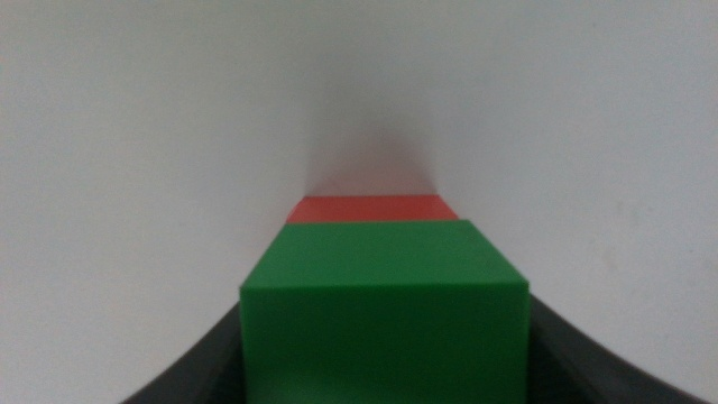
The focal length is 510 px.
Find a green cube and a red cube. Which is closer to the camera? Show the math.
Green cube: at (385, 320), depth: about 9.0 cm
Red cube: at (374, 210), depth: about 16.3 cm
Comparison: 9.0 < 16.3
Closer: green cube
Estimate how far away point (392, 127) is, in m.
0.17
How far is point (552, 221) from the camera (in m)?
0.18
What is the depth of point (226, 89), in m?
0.17
